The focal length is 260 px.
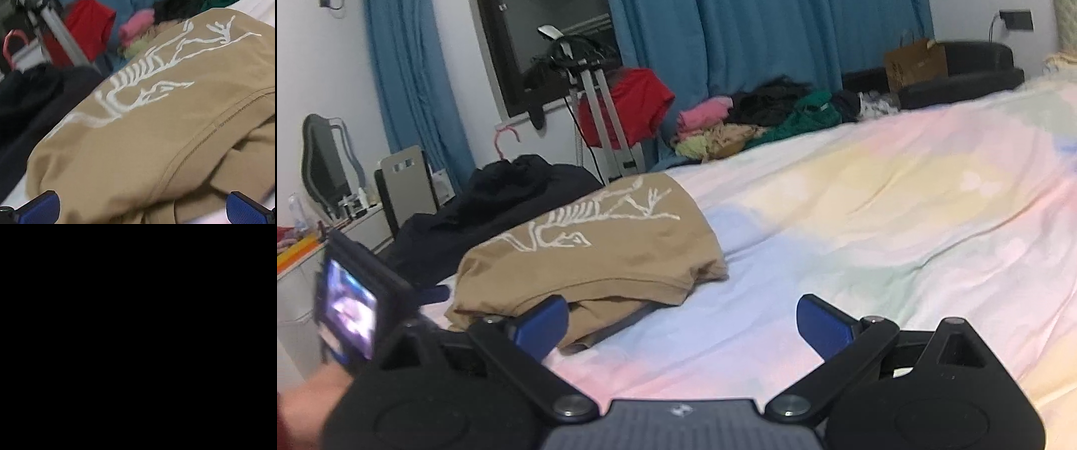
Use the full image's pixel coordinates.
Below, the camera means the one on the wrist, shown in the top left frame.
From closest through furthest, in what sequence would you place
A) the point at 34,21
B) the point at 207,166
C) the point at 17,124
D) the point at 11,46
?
the point at 207,166 < the point at 17,124 < the point at 34,21 < the point at 11,46

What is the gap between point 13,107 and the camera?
0.42 m

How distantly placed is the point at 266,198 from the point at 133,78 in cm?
18.2

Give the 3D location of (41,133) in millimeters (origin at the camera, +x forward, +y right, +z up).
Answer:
(427, -165, -35)

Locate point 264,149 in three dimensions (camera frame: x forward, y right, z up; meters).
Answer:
(0.165, 0.088, -0.024)

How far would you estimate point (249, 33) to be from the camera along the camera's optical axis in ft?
0.85

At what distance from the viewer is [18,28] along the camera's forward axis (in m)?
1.51

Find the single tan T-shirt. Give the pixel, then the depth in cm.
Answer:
[159,111], 21.3 cm

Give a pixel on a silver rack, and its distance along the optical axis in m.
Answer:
(58, 31), 0.993 m

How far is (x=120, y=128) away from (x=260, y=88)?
0.396 ft

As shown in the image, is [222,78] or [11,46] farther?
[11,46]

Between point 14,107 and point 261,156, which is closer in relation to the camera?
point 261,156

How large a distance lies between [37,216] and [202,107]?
0.14 meters

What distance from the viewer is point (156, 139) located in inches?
7.35

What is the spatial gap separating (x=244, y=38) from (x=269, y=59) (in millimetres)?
38

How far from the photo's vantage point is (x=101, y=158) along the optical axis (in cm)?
19.4

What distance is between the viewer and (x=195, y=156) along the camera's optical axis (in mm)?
163

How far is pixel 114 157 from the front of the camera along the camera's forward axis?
18.9cm

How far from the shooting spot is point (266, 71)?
215mm
